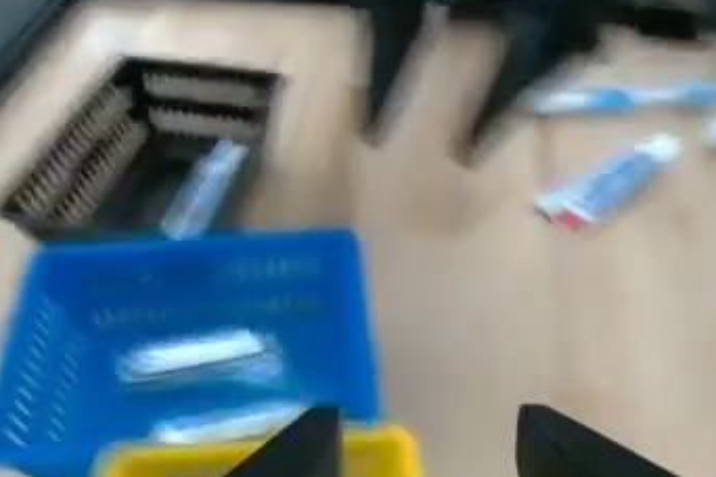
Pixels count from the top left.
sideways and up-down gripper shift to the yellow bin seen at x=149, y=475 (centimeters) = left by 9, then down by 8
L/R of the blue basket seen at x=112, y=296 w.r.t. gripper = left
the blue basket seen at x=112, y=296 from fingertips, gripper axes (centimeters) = left by 14, then down by 5, then forward by 22
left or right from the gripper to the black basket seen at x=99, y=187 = left
